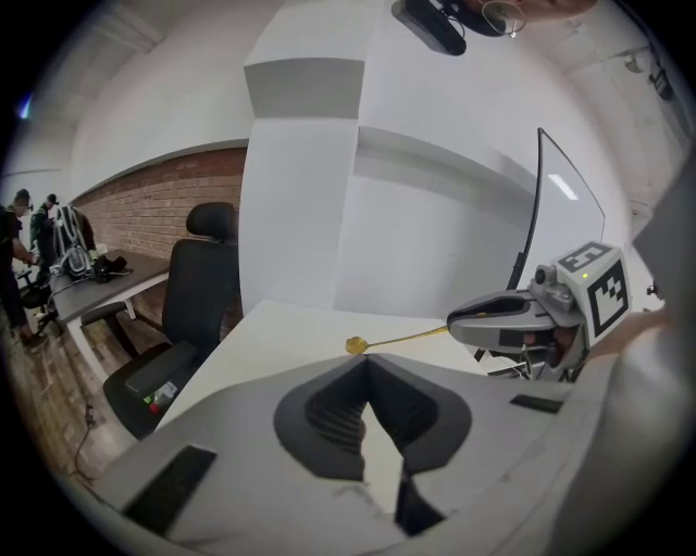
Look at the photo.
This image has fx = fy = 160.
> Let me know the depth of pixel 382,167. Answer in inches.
25.7 in or so.
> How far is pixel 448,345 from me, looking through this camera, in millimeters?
It's about 521 mm away.
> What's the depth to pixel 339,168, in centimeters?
I'd estimate 49.2 cm.
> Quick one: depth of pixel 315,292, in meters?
Pixel 315,292 sits about 0.632 m away.
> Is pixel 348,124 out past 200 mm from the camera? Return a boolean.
True
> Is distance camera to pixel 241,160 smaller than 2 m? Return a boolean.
True
